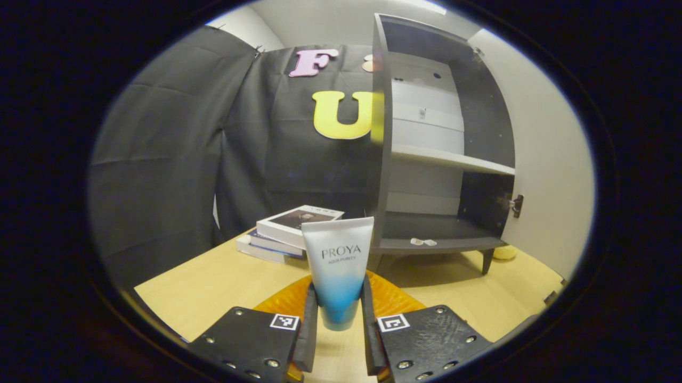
Which is closer to the camera if you compare the spot at pixel x=263, y=113 and the spot at pixel x=484, y=215?
That would be the spot at pixel x=484, y=215.
Which of the spot at pixel x=315, y=91 or the spot at pixel x=399, y=96 is the shorter distance from the camera?
That's the spot at pixel x=399, y=96.
Is the spot at pixel x=485, y=179 more remote from the camera than the spot at pixel x=242, y=173? True or false?
false
What's the distance from my viewpoint to the spot at pixel x=322, y=299, in mm?
Close to 103 mm.
I want to know how far the spot at pixel x=399, y=96 is from the spot at pixel x=315, y=91. Report lengths in mm.
About 474 mm.
